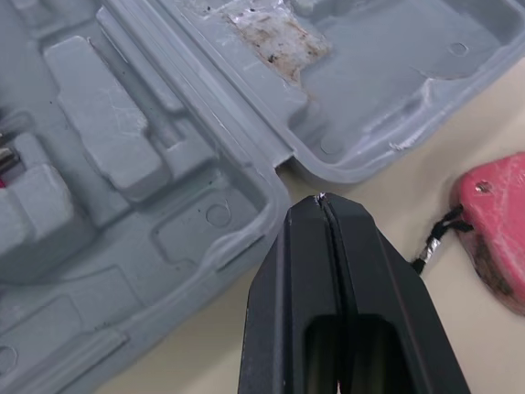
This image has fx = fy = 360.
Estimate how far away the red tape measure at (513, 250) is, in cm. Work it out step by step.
True span ≈ 5.2 cm
Edge pixels: (513, 155), (513, 311)
Span in the image = 311 - 155 = 156 px
Depth = focal length * true span / span in the image = 360 * 5.2 / 156 = 12.0 cm
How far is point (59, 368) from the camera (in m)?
0.089
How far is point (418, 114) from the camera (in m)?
0.127
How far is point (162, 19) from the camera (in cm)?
13.3
